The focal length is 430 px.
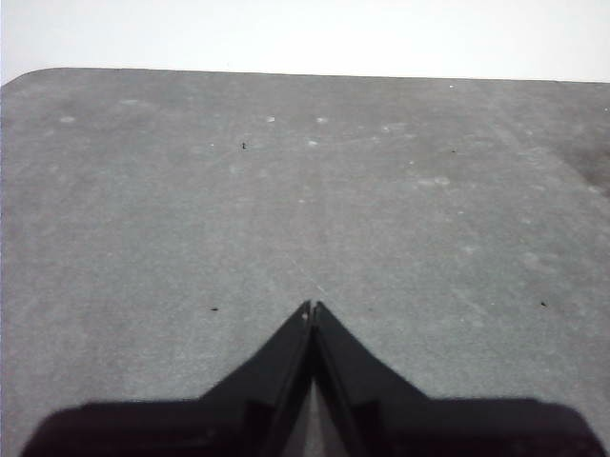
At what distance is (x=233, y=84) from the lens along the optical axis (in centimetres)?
63.9

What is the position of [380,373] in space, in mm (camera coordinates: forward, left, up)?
(88, -14, -29)

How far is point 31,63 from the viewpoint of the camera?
2.187ft

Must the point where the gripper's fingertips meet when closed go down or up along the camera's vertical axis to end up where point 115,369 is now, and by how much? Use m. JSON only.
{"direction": "down", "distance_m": 0.049}

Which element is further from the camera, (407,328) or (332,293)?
(332,293)

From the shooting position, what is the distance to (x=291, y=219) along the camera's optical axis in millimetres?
360

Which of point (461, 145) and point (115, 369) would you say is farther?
point (461, 145)

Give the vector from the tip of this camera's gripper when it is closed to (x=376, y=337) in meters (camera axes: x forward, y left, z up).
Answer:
(0.129, -0.039, -0.039)

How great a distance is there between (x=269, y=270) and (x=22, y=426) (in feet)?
0.527

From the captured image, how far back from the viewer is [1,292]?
0.276 meters

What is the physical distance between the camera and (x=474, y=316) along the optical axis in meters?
0.280

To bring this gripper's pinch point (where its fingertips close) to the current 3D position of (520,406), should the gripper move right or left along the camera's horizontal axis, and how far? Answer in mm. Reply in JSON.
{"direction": "right", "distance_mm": 27}

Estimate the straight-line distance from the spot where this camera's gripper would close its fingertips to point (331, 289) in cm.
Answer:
16.1

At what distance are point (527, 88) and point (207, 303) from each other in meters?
0.638

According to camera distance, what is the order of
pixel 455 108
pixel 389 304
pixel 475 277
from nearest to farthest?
pixel 389 304, pixel 475 277, pixel 455 108

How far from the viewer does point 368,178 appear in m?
0.425

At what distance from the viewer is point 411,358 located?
0.250 m

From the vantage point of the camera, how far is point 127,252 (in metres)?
0.314

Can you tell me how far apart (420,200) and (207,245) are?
0.640ft

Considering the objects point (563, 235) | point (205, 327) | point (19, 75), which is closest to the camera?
point (205, 327)

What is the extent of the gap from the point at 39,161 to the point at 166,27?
33.3cm

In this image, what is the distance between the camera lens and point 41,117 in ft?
1.665

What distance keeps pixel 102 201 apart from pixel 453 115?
0.440 m

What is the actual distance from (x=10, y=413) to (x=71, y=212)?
0.181 m

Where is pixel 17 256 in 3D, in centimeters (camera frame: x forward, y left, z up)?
(30.5, 20.7, -1.9)

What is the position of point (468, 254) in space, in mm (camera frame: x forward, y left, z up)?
(333, -120, -20)

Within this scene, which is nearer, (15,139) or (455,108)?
(15,139)
